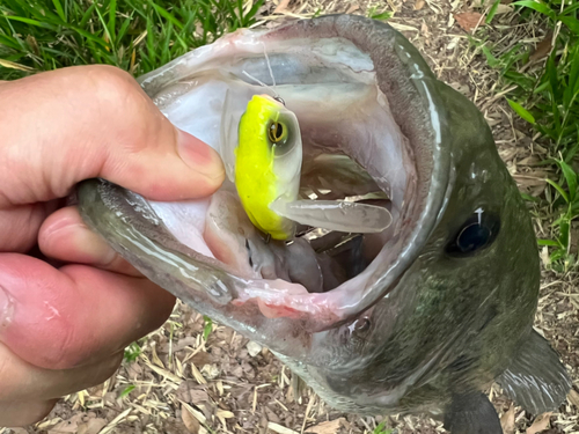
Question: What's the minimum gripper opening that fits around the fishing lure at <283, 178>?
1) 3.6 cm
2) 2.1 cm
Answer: 2

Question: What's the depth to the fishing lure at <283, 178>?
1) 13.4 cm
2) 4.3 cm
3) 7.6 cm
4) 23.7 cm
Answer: 4

